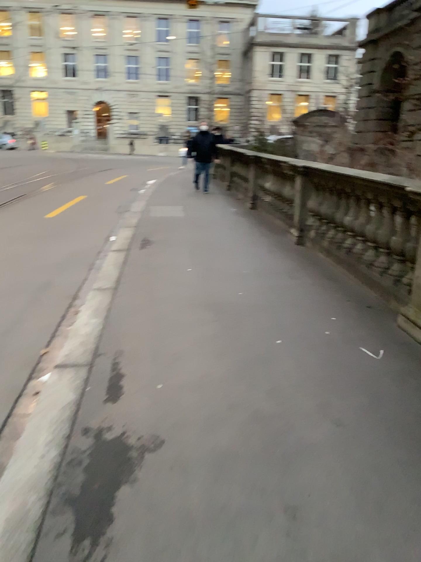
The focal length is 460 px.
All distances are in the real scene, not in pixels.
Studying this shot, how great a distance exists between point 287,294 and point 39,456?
264 cm

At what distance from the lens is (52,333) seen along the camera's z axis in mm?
3691

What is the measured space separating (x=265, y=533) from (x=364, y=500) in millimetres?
455

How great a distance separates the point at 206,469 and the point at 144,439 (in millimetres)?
374

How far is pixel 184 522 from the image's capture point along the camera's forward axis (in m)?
1.79

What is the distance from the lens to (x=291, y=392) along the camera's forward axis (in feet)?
8.80

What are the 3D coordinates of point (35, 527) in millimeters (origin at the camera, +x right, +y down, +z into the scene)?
(-670, 966, 1779)

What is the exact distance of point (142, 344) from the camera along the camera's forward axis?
331 cm

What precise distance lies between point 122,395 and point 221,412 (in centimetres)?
59

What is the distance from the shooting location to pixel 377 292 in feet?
13.6

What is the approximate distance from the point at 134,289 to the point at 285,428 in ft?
7.86

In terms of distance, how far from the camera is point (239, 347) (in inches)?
129

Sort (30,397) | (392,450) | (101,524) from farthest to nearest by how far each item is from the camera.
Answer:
1. (30,397)
2. (392,450)
3. (101,524)

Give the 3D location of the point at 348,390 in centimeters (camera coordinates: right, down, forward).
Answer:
(81, 67, 269)

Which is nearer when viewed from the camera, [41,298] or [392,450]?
[392,450]

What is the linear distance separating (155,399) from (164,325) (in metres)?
1.06

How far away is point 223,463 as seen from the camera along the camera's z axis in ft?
6.97

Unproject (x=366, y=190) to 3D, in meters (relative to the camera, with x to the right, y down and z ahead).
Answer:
(1.48, -0.79, 4.39)

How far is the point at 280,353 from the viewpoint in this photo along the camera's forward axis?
10.4ft

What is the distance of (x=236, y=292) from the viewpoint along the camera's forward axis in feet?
14.2

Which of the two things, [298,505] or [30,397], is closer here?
[298,505]

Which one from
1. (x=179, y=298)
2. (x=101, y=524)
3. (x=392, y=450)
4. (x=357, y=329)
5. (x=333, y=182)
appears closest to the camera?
(x=101, y=524)
